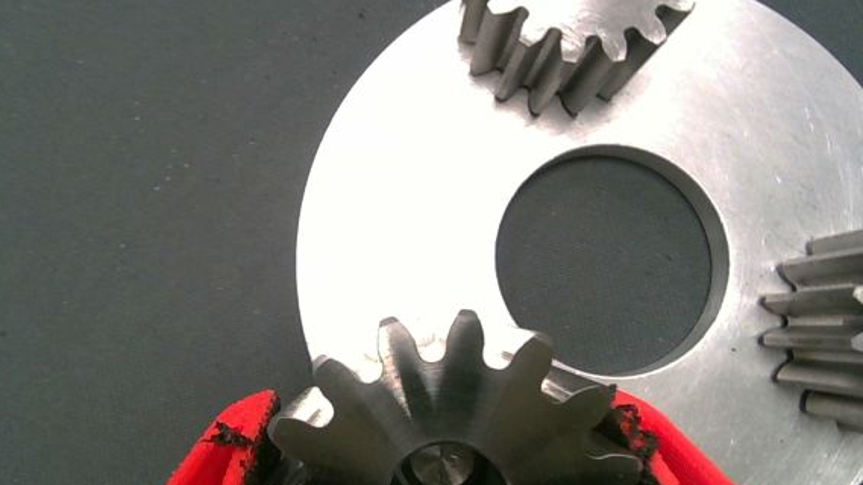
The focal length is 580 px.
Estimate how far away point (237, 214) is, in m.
0.133
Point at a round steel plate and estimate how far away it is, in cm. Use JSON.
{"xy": [743, 112], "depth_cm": 13.1}
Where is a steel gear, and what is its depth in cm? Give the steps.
Position in the image: (821, 332)
Edge pixels: (812, 241), (812, 413)
Apparent span = 413 - 241 = 172 px
Real span ≈ 3.6 cm
Depth = focal length · real span / apparent span = 580 · 3.6 / 172 = 12.1 cm
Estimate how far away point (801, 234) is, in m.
0.127
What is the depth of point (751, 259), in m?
0.127
